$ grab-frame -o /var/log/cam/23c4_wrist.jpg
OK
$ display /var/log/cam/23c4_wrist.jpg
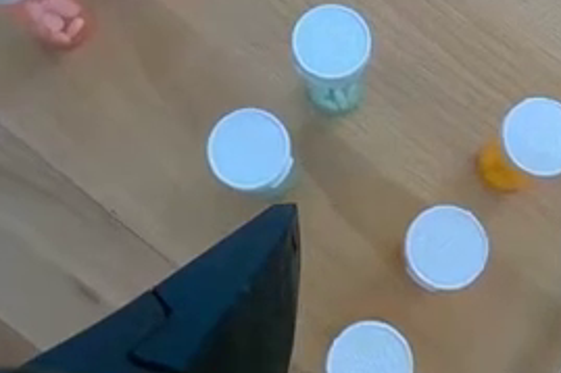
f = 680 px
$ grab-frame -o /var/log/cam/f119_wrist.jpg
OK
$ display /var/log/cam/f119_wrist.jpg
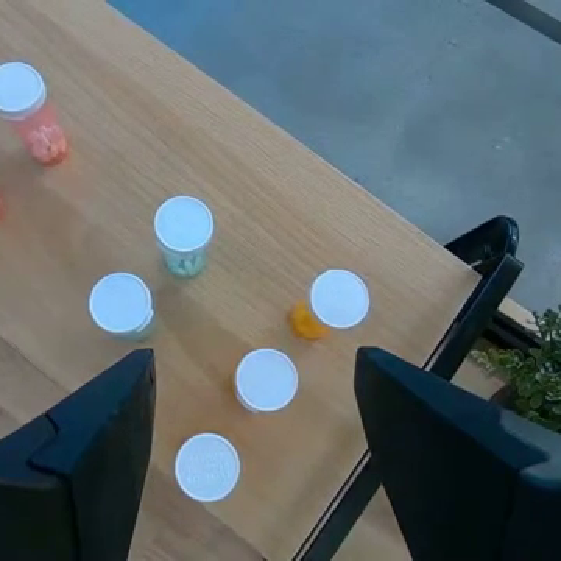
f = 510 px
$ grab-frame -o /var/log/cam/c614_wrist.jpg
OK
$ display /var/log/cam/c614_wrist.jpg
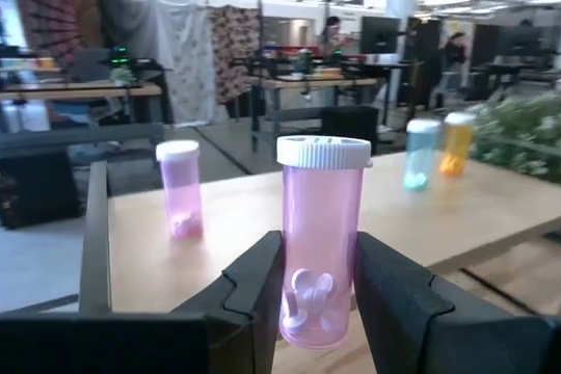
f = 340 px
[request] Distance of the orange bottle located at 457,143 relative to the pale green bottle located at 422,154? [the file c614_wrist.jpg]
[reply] approx. 3.1 inches
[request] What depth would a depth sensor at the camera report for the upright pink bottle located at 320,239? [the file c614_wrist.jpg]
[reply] approx. 3.8 inches
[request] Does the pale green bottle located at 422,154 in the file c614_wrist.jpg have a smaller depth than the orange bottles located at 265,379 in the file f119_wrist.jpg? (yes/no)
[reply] no
